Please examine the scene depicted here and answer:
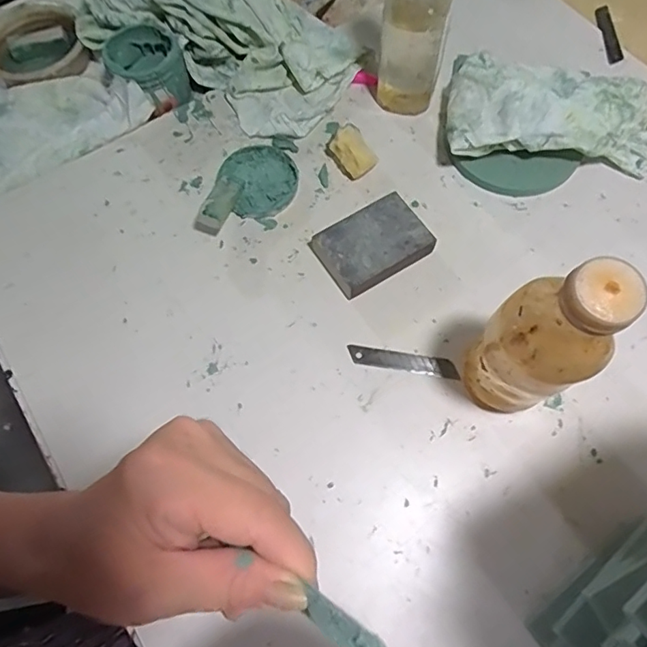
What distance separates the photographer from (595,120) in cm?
50.6

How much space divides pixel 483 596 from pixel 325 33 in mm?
603

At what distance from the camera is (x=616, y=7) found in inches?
25.39

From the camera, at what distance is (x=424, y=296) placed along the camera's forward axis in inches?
19.95

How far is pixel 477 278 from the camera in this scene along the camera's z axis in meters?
0.513

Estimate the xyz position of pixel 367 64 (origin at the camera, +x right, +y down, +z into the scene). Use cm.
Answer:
(5.0, -30.0, 60.8)

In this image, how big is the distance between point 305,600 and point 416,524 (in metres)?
0.263

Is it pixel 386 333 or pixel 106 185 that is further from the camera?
pixel 106 185

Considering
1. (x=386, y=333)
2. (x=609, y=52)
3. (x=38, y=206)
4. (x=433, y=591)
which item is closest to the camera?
(x=433, y=591)

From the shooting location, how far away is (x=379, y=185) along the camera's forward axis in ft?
1.799

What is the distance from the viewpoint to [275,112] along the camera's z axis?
1.881 ft

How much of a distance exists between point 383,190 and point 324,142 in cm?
9.3

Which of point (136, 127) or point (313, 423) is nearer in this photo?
point (313, 423)

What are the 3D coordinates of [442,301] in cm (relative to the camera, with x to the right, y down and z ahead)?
(11.3, -2.2, 50.5)

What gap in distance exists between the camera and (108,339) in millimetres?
500

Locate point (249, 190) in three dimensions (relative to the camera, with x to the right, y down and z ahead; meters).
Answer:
(-0.075, -0.136, 0.536)

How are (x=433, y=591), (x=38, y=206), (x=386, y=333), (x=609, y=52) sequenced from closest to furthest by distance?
(x=433, y=591), (x=386, y=333), (x=38, y=206), (x=609, y=52)

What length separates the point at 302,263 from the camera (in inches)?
20.58

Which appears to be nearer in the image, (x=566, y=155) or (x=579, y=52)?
(x=566, y=155)

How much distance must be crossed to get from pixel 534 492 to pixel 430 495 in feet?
0.287

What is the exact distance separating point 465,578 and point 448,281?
0.260m

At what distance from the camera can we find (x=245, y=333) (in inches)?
19.45

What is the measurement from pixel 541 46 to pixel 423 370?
42.7 cm
